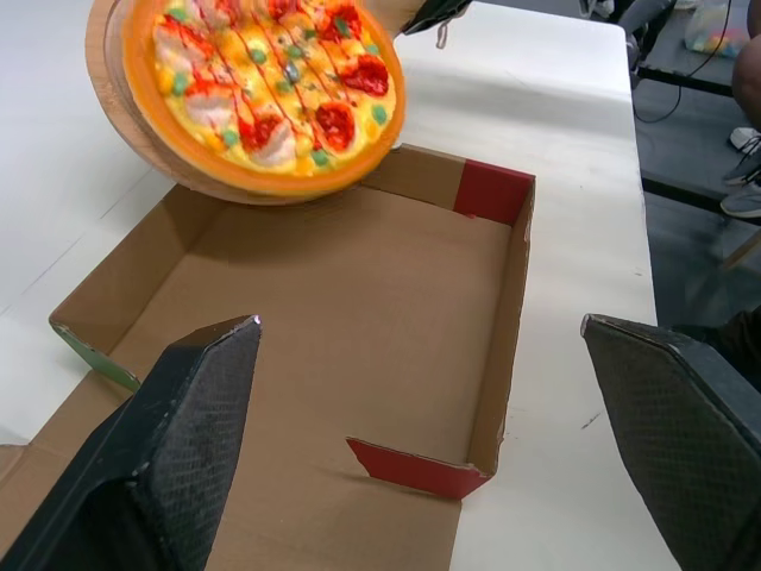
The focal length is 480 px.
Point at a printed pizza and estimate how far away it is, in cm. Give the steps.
Pixel: (281, 86)
Edge pixels: (158, 89), (395, 89)
Span in pixels = 395 - 158 = 237 px
Actual span ≈ 14.4 cm
Distance from the camera = focal length × actual span / span in pixels = 480 × 14.4 / 237 = 29.2 cm
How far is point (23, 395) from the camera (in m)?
0.246
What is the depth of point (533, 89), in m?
0.510
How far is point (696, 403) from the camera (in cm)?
6.7
